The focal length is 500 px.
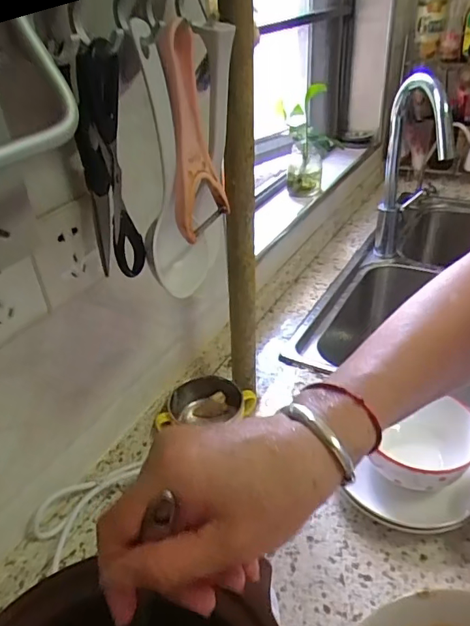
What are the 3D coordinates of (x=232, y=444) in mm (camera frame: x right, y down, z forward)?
(-1, 61, 229)

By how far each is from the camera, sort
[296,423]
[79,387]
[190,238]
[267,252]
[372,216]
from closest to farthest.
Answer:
[296,423], [190,238], [79,387], [267,252], [372,216]

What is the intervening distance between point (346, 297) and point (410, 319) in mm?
666

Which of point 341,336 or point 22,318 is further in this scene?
point 341,336

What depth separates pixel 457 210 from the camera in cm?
117.2

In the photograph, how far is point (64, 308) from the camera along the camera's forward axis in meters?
0.468

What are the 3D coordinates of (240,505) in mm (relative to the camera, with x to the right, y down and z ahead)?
(2, 84, 217)

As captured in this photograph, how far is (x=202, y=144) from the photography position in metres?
0.372

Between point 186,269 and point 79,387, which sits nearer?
point 186,269

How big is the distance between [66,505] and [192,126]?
1.349 feet

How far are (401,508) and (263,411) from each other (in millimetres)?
224

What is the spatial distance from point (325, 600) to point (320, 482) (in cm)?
32.2

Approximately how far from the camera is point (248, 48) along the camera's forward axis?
1.553 ft

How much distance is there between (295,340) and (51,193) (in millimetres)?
481

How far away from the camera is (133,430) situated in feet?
2.018

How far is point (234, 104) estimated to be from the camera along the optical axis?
458 mm

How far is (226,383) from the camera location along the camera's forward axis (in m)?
0.667

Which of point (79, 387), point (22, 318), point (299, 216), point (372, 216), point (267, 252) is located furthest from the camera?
point (372, 216)

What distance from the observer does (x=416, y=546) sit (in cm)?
51.6

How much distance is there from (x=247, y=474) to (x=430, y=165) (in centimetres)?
122.4

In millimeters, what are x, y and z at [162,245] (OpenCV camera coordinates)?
(-56, -52, 384)

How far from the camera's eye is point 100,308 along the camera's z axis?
20.28 inches

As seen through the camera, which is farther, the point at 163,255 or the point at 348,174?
the point at 348,174
